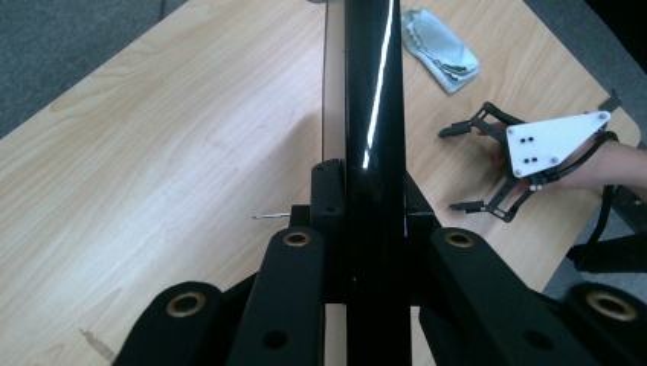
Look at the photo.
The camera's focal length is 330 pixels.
Measured from the camera, the board at column 371, row 115 is 3.2 in away.
The distance from the camera to the surface at column 209, row 72 is 15.7 in.
The camera is separated from the surface at column 450, row 160 by 17.8 in.
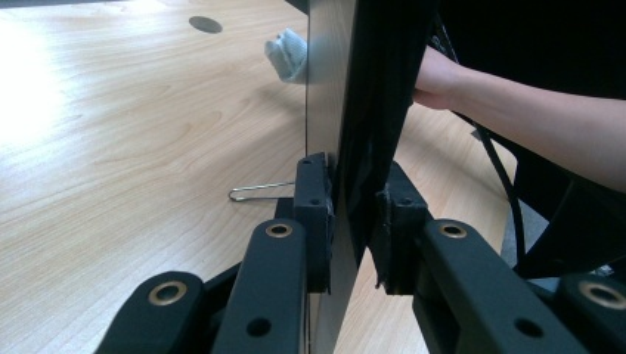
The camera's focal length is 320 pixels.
Measured from the camera, the board at column 347, row 89 is 2.7 in away.
The distance from the camera to the surface at column 120, row 252 is 9.0 in.
The camera is separated from the surface at column 222, row 283 by 2.8 in.
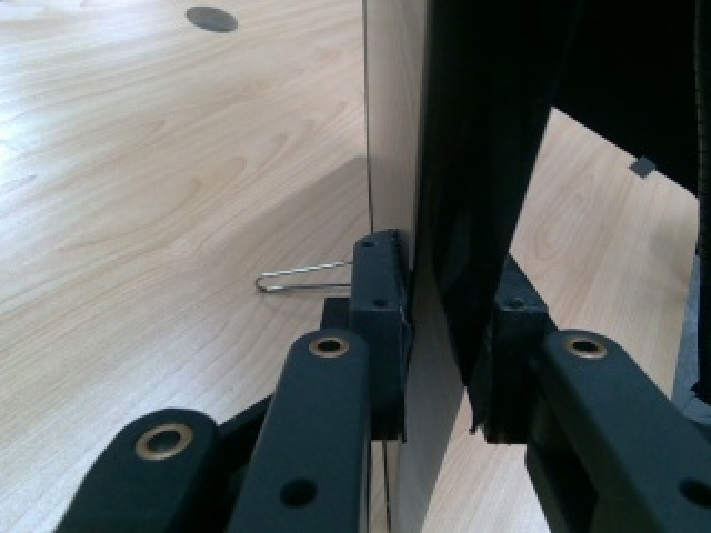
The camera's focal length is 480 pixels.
Measured from the camera, the table at column 129, row 200 is 12.2 in away.
The distance from the camera to the surface at column 287, row 391 is 2.6 in.
The camera is separated from the surface at column 323, row 269 by 12.5 in.
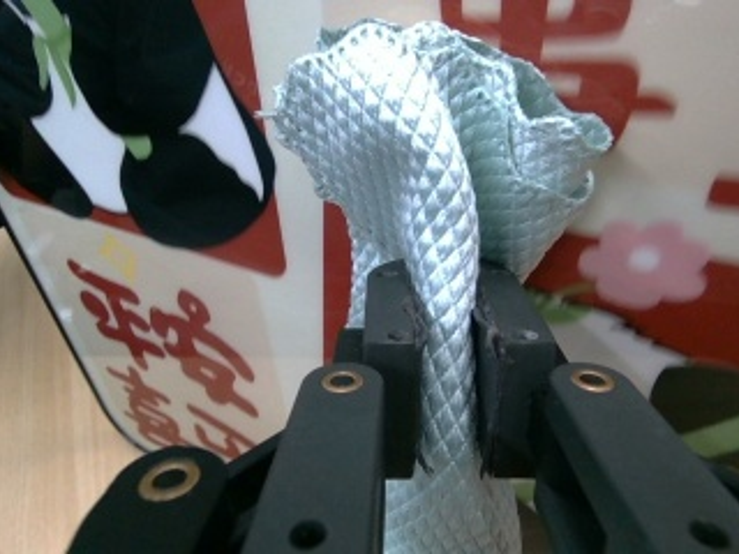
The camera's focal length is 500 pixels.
Measured from the camera, the board at column 714, row 148 is 2.9 in away.
The distance from the camera to the cloth at column 451, row 174 is 3.1 in.
The camera is separated from the surface at column 620, row 109 by 3.0 in.
